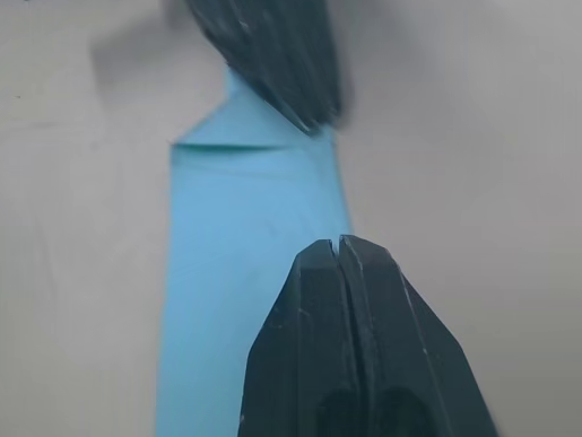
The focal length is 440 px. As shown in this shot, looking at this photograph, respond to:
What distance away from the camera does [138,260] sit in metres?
0.113

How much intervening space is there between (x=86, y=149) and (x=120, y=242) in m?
0.036

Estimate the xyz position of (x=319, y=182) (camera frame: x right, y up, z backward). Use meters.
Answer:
(0.007, 0.009, -0.108)

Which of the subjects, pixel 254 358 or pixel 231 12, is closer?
pixel 254 358

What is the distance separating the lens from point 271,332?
6.8 cm

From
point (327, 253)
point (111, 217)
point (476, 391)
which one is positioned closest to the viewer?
point (476, 391)

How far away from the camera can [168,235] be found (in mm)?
114

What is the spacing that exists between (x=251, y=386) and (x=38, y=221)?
3.61 inches

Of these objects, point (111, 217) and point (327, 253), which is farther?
point (111, 217)

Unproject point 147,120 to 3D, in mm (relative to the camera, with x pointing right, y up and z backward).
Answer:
(-43, 30, -134)

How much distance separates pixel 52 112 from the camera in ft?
0.471

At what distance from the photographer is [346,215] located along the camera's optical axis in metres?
0.109

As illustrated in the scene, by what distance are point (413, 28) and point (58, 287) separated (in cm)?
12.3

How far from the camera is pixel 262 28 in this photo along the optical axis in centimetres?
10.5

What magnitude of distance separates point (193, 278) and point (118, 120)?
0.209ft

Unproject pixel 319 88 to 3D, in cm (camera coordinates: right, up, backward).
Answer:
(0.7, 3.3, -11.2)

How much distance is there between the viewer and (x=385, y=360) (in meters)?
0.062

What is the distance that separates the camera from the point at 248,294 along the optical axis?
98 millimetres

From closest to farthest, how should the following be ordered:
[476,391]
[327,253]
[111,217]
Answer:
[476,391] < [327,253] < [111,217]

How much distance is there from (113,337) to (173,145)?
54 millimetres

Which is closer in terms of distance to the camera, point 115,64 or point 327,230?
point 327,230

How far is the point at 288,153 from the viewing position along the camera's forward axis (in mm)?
114
